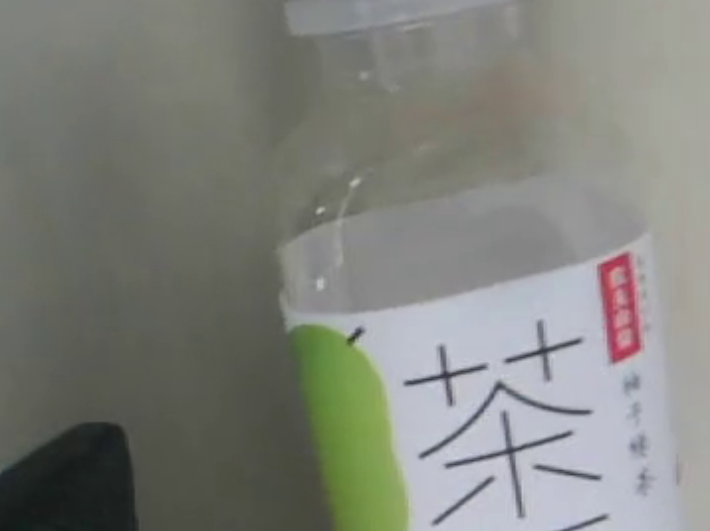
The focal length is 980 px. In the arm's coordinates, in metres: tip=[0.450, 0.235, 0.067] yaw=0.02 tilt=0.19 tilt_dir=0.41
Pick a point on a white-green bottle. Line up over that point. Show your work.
White-green bottle: at (474, 314)
Spot straight below the gripper: (450, 391)
Offset right in the picture ≈ 0.003 m
Offset up in the picture ≈ 0.011 m
Picture right, in the arm's axes = (cos(yaw), sin(yaw)) = (cos(0.02), sin(0.02)) = (1.000, 0.020)
Picture up, in the arm's axes = (-sin(yaw), cos(yaw)) = (-0.020, 1.000)
Move = offset right × picture right + offset up × picture up = 0.003 × (1.000, 0.020) + 0.011 × (-0.020, 1.000) = (0.003, 0.011) m
Goal = tip + move = (0.450, 0.235) + (0.003, 0.011) = (0.453, 0.246) m
Length of the move = √(0.003² + 0.011²) = 0.011 m
Lined up before moving (within 0.02 m)? 0.011 < 0.02, so yes
